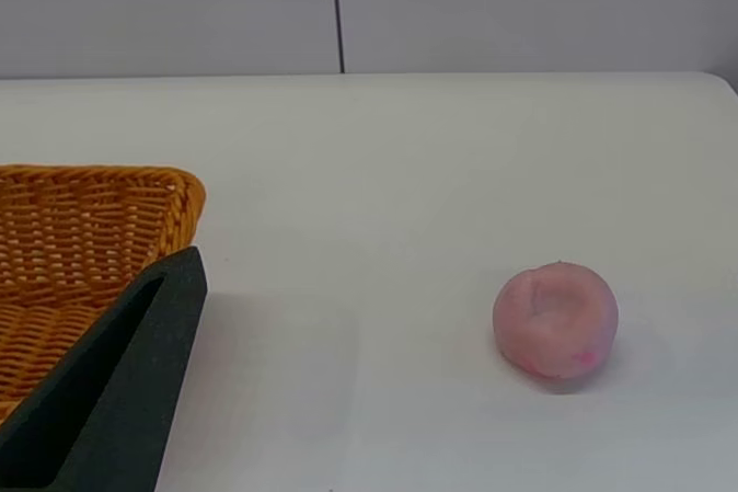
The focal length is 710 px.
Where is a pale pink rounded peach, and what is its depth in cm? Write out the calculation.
Position in the image: (554, 306)
Edge pixels: (493, 320), (618, 320)
Size in pixels = 618 - 493 = 125 px
True size ≈ 5.9 cm
Depth = focal length × true size / size in pixels = 710 × 5.9 / 125 = 33.5 cm
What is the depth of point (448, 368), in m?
0.35
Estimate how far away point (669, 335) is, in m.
0.37
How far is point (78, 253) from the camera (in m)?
0.39
